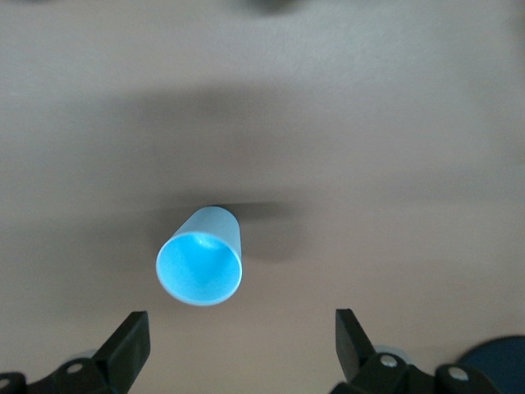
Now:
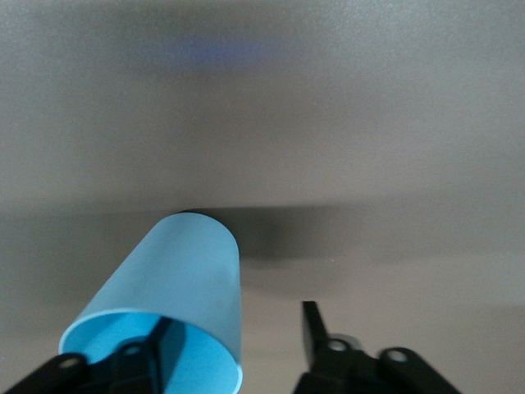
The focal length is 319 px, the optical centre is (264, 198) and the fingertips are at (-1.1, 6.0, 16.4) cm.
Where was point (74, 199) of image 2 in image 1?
[149, 201]
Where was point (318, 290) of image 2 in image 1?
[288, 256]
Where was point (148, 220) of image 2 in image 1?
[190, 211]
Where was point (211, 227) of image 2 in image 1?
[225, 212]
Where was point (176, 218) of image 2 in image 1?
[206, 208]
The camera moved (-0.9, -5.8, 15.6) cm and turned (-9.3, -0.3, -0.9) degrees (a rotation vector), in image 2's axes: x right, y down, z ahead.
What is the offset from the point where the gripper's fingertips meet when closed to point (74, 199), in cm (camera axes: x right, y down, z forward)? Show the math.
Match in image 1: (149, 201)
Lens distortion: small
Without the rotation = (149, 201) rotated by (9.3, 0.3, 0.9) degrees = (150, 147)
Disparity in x = 150 - 74 = 76 px
Pixels from centre = 150 - 264 = -114 px
Depth = (focal length * move right - pixels from centre * move ahead) / disparity = (319 * (-0.9) - (-114) * 15.6) / 76 = (-287.1 - (-1778.4)) / 76 = 1491.3 / 76 = 19.6 cm
Right of the camera = (x - centre x) * depth / focal length = (74 - 264) * 19.6 / 319 = -11.7 cm
Down from the camera = (y - centre y) * depth / focal length = (199 - 198) * 19.6 / 319 = 0.1 cm
From the fingertips = (right, down, depth) - fingertips = (-11.7, 0.1, 19.6) - (-1.1, 6.0, 16.4) = (-10.6, -5.9, 3.2) cm
Between the fingers? no
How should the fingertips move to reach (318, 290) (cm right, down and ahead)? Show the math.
Match in image 1: (288, 256)
Lens distortion: small
Without the rotation = (288, 256) rotated by (9.3, 0.3, 0.9) degrees = (289, 204)
Disparity in y = 204 - 290 = -86 px
Pixels from centre = 204 - 198 = 6 px
Depth = (focal length * move down - pixels from centre * move ahead) / disparity = (319 * (-5.8) - 6 * 15.6) / (-86) = (-1850.2 - 93.6) / (-86) = -1943.8 / (-86) = 22.6 cm
Right of the camera = (x - centre x) * depth / focal length = (318 - 264) * 22.6 / 319 = 3.8 cm
Down from the camera = (y - centre y) * depth / focal length = (290 - 198) * 22.6 / 319 = 6.5 cm
From the fingertips = (right, down, depth) - fingertips = (3.8, 6.5, 22.6) - (-1.1, 6.0, 16.4) = (4.9, 0.5, 6.2) cm
Between the fingers? no
